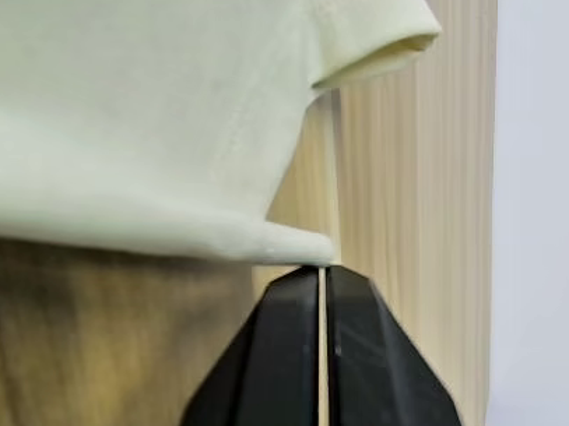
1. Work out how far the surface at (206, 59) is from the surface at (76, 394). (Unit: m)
~0.081 metres
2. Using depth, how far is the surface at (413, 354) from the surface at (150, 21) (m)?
~0.091 metres
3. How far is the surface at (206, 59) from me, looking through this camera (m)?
~0.108 metres
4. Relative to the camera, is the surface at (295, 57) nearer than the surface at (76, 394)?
no
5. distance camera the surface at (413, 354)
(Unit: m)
~0.067 metres
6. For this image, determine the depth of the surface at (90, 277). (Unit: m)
~0.085 metres
